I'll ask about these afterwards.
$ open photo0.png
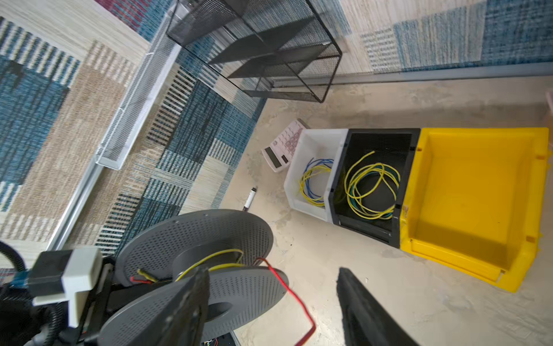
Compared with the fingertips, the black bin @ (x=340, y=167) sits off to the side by 13.5 cm right.
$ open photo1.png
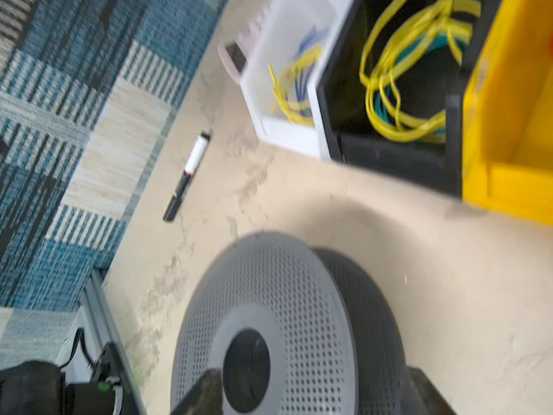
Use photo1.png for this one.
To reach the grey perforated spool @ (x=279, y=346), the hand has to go left.
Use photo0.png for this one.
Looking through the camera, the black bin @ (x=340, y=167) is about 37.8 cm away.
